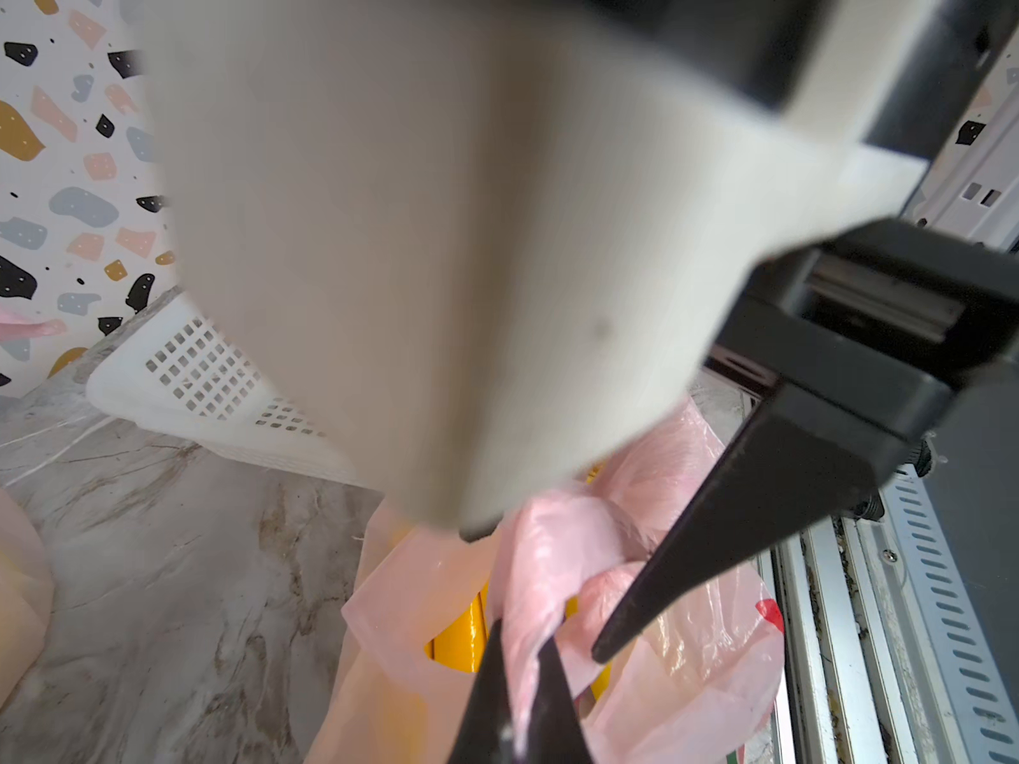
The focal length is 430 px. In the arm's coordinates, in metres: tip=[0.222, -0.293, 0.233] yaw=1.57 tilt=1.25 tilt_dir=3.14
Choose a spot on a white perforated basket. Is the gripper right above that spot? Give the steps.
White perforated basket: at (176, 380)
Where the gripper would land: below the image
Error right in the image ≈ -0.282 m
Error up in the image ≈ 0.224 m
Image right, in the arm's axes = (cos(yaw), sin(yaw)) = (cos(1.57), sin(1.57)) = (0.001, 1.000)
Image up, in the arm's axes = (-sin(yaw), cos(yaw)) = (-1.000, 0.001)
Move = error right · image right + error up · image up = -0.282 · (0.001, 1.000) + 0.224 · (-1.000, 0.001) = (-0.224, -0.282) m
Target = tip + move = (0.222, -0.293) + (-0.224, -0.282) = (-0.002, -0.575) m
Distance to move = √((-0.224)² + (-0.282)²) = 0.360 m
Lined up (within 0.02 m)? 0.360 ≥ 0.02, so no
